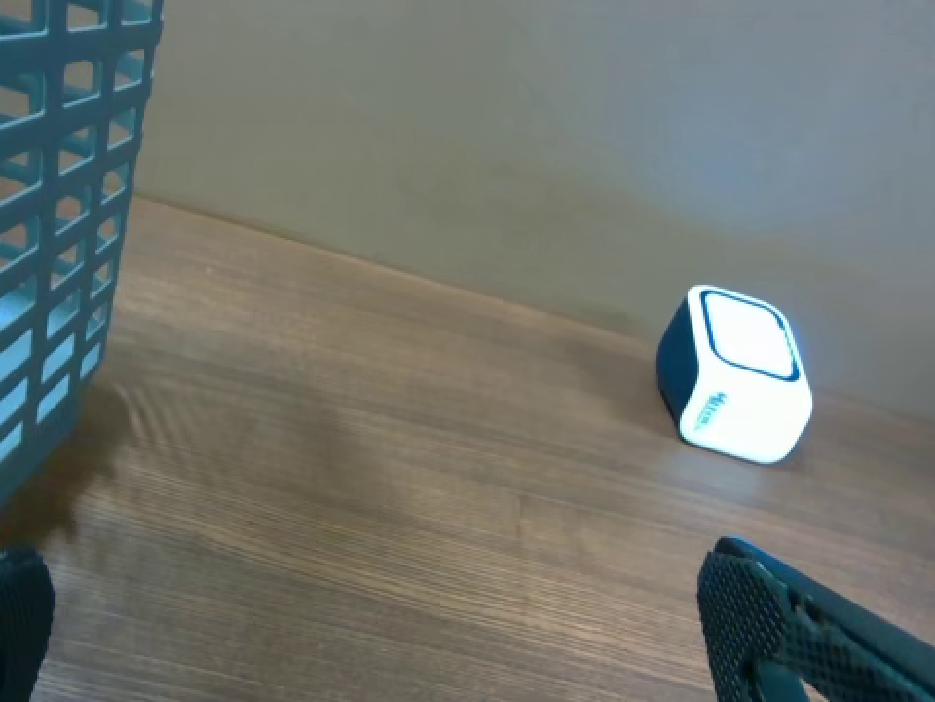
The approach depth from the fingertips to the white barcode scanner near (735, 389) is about 0.327 m.
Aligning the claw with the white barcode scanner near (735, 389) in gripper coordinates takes 0.256 m right and 0.152 m down.
